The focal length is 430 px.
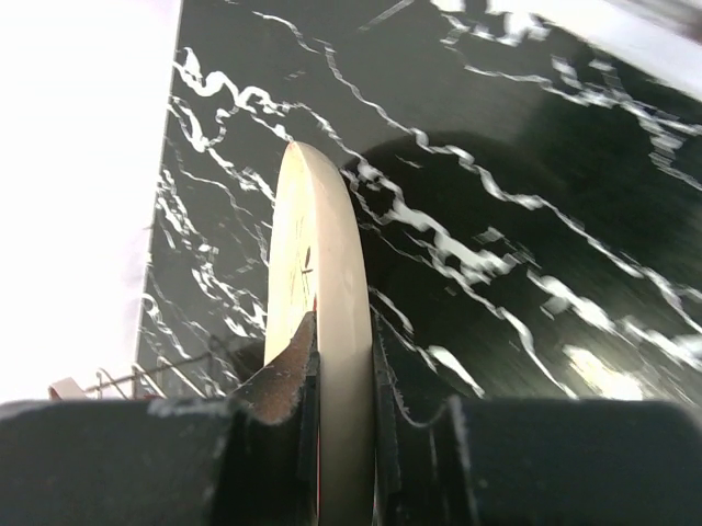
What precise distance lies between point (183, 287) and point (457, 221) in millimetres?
283

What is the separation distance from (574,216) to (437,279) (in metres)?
0.071

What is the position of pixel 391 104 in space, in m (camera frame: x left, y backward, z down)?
(-0.017, -0.206, -0.079)

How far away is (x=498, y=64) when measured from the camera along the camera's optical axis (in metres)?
0.170

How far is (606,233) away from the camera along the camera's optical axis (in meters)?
0.162

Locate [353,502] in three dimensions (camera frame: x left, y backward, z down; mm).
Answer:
(0, -93, 51)

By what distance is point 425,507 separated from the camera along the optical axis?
1.97 inches

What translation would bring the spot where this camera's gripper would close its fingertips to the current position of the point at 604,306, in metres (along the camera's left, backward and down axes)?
(-0.101, -0.020, -0.004)

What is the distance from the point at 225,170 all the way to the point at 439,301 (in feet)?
0.595

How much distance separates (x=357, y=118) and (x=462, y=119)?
59 millimetres

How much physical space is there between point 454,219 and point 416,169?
31mm

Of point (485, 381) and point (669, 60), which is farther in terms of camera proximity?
point (485, 381)

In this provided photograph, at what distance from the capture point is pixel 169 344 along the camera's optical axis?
445 millimetres

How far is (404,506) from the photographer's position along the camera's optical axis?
0.205ft

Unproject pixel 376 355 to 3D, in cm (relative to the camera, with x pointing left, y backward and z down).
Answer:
(-0.5, -10.4, 2.1)

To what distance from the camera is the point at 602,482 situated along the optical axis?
0.030 m

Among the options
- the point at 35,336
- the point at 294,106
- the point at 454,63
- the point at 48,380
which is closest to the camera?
the point at 454,63

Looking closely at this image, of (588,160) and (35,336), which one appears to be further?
(35,336)

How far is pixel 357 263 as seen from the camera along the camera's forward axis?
0.386ft

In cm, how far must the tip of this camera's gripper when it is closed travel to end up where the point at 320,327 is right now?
4.4

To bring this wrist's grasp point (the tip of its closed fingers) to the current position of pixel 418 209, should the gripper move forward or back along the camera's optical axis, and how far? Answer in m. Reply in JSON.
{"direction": "forward", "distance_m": 0.062}

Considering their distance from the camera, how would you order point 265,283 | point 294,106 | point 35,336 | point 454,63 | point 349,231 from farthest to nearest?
point 35,336 > point 265,283 > point 294,106 > point 454,63 > point 349,231

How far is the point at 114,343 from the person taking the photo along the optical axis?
18.91 inches

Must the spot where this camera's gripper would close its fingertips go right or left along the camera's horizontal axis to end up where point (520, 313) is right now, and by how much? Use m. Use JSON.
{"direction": "right", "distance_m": 0.076}

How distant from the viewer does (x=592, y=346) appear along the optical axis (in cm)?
17.6

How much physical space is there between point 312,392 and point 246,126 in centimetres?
23.5
